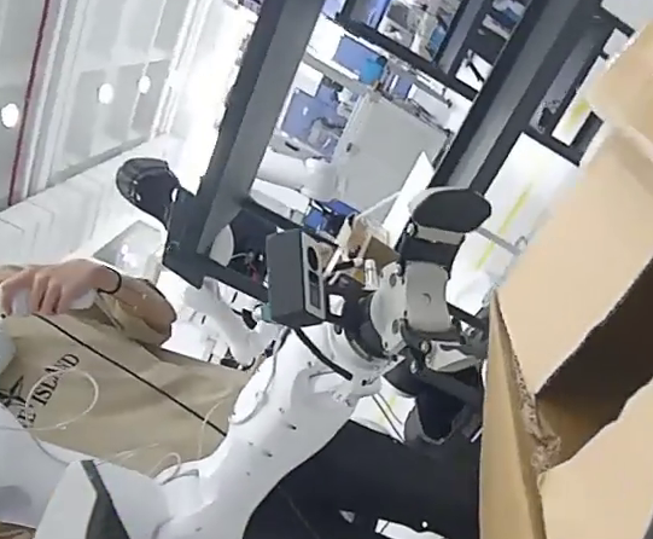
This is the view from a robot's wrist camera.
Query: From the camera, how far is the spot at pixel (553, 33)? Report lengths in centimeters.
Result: 82.3 centimeters
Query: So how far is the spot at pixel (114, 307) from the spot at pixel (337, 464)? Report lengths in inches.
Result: 18.8 inches
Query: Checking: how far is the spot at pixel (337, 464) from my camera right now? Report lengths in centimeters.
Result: 102.5 centimeters
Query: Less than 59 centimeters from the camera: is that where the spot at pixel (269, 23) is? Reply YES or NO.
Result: NO
